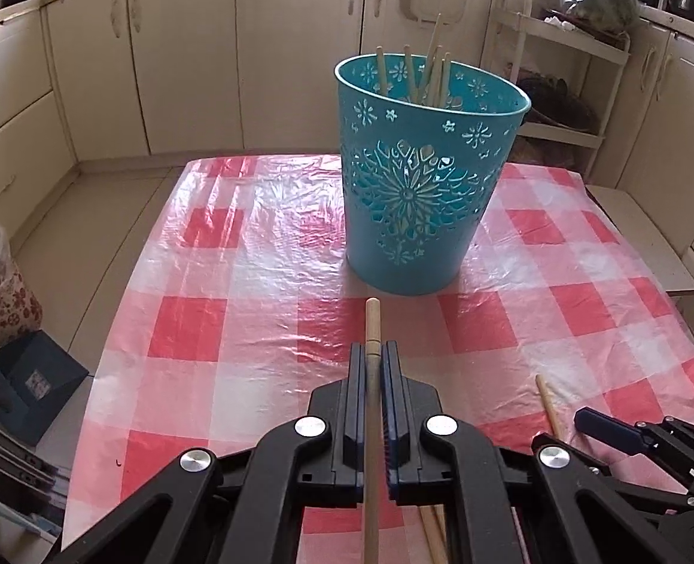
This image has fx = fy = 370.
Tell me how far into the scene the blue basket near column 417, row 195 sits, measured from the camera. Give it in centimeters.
Somewhere near 21.2 cm.
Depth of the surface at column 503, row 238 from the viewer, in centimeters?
Maybe 34.3 cm.
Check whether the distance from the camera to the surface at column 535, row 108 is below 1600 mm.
Yes.
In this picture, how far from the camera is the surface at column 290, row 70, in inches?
Looks like 38.0 in.
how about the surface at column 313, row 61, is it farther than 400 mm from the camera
Yes.
